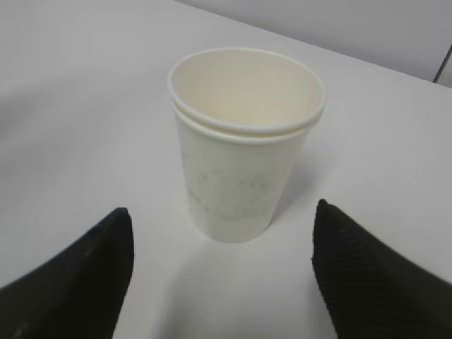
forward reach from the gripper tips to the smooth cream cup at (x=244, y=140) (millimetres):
34
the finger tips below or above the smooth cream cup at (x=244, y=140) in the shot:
below
